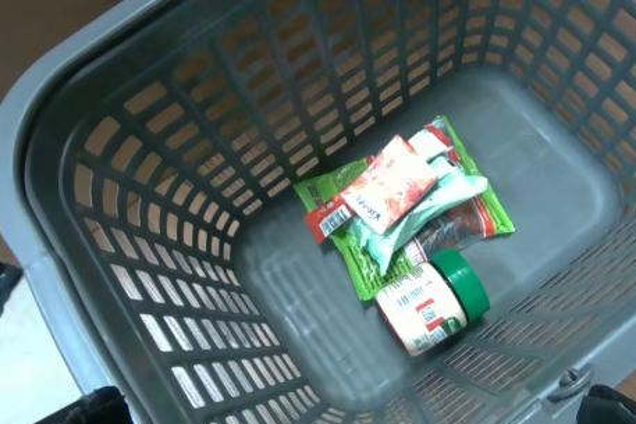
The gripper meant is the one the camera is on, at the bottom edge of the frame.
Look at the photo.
Q: How much do I need to move up or down, in my own frame, to center the gripper on the basket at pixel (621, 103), in millimeters?
A: Up by 18 mm
Q: Left/right offset of the basket with respect to the end effector, in millimeters?
A: Right by 221 mm
Q: how far ahead along the gripper direction is the barcode at pixel (338, 216)
In millimeters, please.
A: 327 mm
Q: if the hand moves 500 mm straight ahead, does it still fall short of the basket
Write 1 for yes and 0 for no.
A: 0
Q: aim check on the barcode at pixel (338, 216), tolerance 40 mm
Write 1 for yes and 0 for no.
A: 0
